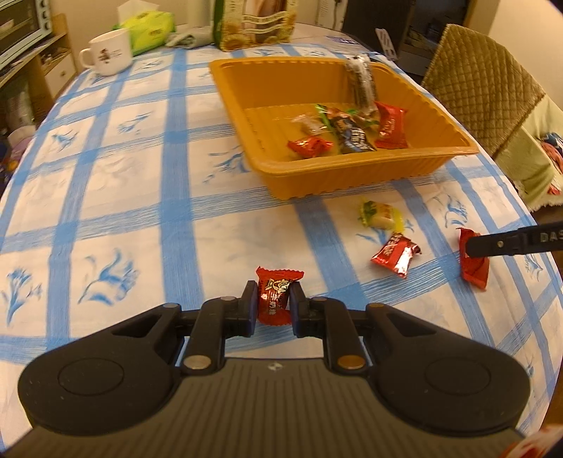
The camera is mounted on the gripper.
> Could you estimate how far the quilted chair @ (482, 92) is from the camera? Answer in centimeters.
around 58.8 centimeters
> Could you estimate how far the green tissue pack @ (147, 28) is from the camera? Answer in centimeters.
around 42.4 centimeters
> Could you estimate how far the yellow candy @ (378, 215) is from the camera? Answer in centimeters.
around 22.6 centimeters
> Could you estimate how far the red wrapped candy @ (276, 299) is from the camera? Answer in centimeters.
around 13.9 centimeters
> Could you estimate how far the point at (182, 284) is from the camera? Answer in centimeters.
around 18.4 centimeters
